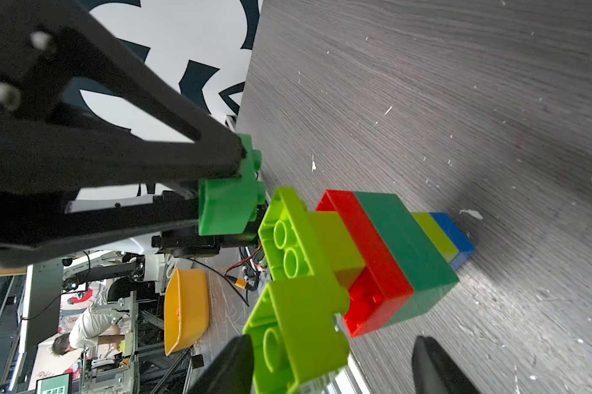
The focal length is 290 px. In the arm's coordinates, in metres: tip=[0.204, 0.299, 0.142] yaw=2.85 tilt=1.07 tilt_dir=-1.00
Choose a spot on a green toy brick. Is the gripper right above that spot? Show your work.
Green toy brick: at (437, 236)
Spot straight below the gripper: (339, 350)
Gap right in the picture ≈ -0.029 m, after correcting for the viewing angle (in raw pixels, the point is right of the landing spot)
Gap up in the picture ≈ 0.034 m
Picture right, in the arm's axes = (cos(yaw), sin(yaw)) = (cos(2.85), sin(2.85)) = (-0.958, 0.287)
Picture up, in the arm's axes = (-sin(yaw), cos(yaw)) = (-0.287, -0.958)
Move = gap right * picture right + gap up * picture up = -0.029 * (-0.958, 0.287) + 0.034 * (-0.287, -0.958) = (0.018, -0.041) m
New position = tip + move = (0.204, 0.299) + (0.018, -0.041) = (0.222, 0.258) m
Length of the move = sqrt(0.018^2 + (-0.041)^2) = 0.045 m
Lined up (within 0.02 m)? 0.045 >= 0.02, so no
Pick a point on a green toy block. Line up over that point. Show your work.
Green toy block: at (231, 198)
Spot straight below the gripper: (339, 350)
Gap right in the picture ≈ -0.031 m
Gap up in the picture ≈ 0.048 m
Picture right, in the arm's axes = (cos(yaw), sin(yaw)) = (cos(2.85), sin(2.85)) = (-0.958, 0.287)
Picture up, in the arm's axes = (-sin(yaw), cos(yaw)) = (-0.287, -0.958)
Move = gap right * picture right + gap up * picture up = -0.031 * (-0.958, 0.287) + 0.048 * (-0.287, -0.958) = (0.016, -0.055) m
New position = tip + move = (0.204, 0.299) + (0.016, -0.055) = (0.220, 0.244) m
Length of the move = sqrt(0.016^2 + (-0.055)^2) = 0.057 m
Lined up to begin with (within 0.02 m)? 0.057 >= 0.02, so no
